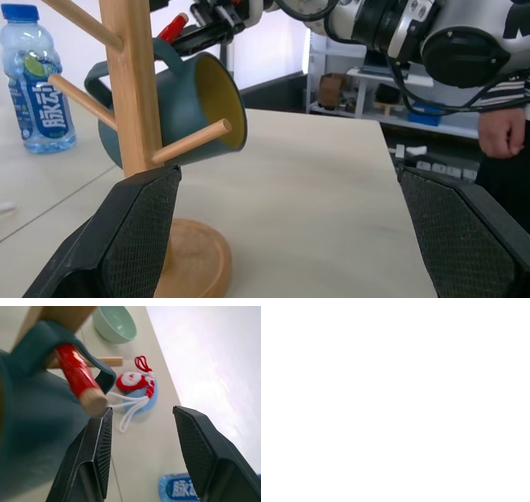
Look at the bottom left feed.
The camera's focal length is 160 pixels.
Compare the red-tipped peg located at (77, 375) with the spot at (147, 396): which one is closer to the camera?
the red-tipped peg located at (77, 375)
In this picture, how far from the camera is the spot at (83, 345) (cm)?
about 9.4 centimeters
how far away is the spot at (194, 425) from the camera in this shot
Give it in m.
about 0.071 meters
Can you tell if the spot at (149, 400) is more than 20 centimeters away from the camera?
yes
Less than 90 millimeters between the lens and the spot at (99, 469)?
yes
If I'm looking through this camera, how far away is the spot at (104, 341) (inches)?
about 16.0 inches
